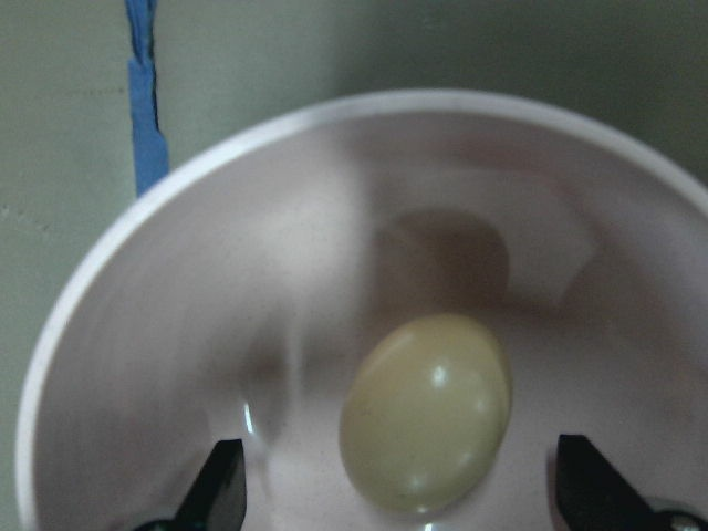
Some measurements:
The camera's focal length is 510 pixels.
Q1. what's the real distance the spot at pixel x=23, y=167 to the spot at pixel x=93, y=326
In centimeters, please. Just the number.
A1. 8.1

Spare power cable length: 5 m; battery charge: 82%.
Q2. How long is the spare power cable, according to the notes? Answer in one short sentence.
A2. The spare power cable is 5 m long.

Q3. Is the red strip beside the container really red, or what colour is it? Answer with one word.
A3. Blue

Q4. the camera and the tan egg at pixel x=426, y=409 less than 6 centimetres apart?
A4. no

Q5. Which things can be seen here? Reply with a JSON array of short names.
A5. ["egg", "round container", "gripper fingers", "strip of tape", "tabletop"]

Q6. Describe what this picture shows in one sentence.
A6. A gripper's two dark fingers reach into a round, pale container with a shiny egg-shaped object inside it.

